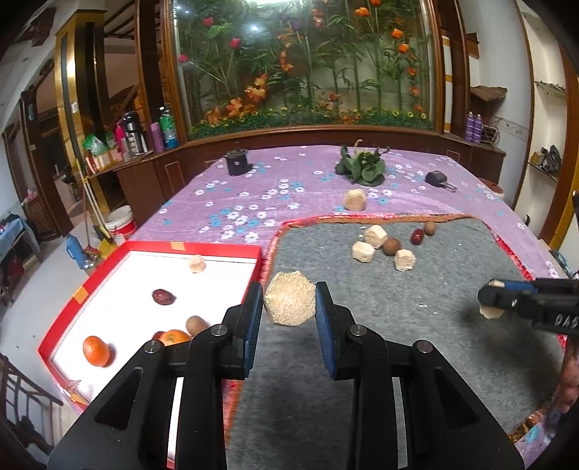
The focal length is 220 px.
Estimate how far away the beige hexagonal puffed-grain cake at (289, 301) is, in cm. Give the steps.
Actual size ≈ 2.7 cm
Opposite edges: (289, 272), (289, 325)
Size in the image = 325 - 272 = 53 px
Depth = focal length · actual size / size in the image = 220 · 2.7 / 53 = 11.2 cm
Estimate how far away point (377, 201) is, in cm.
39.7
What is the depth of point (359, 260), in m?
0.270
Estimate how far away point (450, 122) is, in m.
1.206
